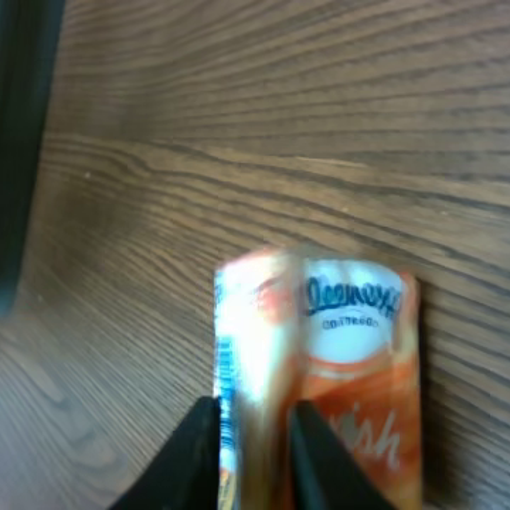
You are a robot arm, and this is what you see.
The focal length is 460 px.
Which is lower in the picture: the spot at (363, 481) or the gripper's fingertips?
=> the spot at (363, 481)
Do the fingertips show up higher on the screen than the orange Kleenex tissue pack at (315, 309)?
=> no
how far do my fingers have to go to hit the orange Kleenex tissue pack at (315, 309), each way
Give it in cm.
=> right by 1.2, up by 1.8, forward by 1.5
